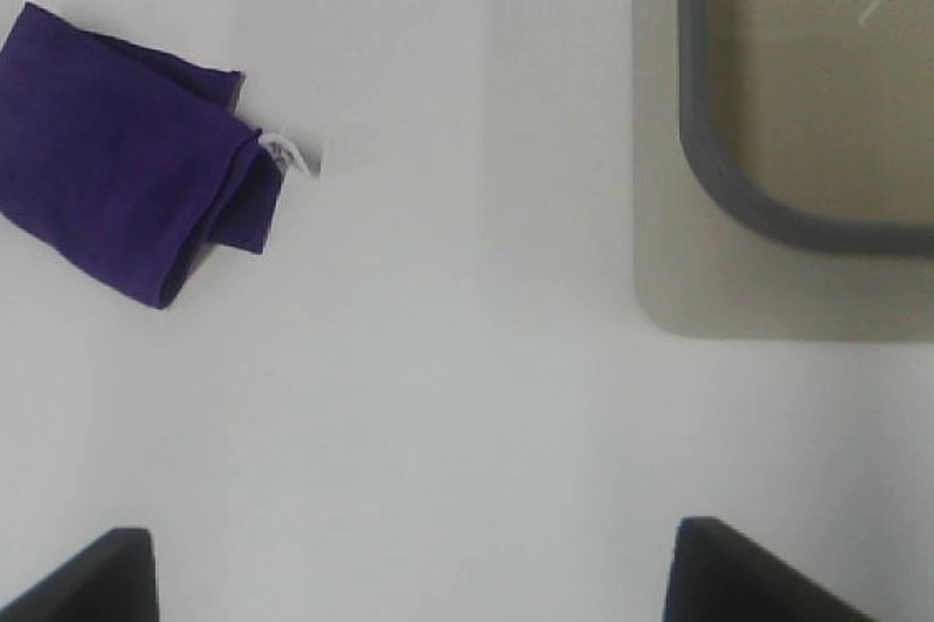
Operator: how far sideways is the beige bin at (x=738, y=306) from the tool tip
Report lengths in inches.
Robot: Right 6.0 in.
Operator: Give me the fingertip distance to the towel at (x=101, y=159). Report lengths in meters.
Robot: 0.444 m.
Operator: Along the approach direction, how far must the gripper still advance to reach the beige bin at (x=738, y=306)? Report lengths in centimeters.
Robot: 25.2 cm.
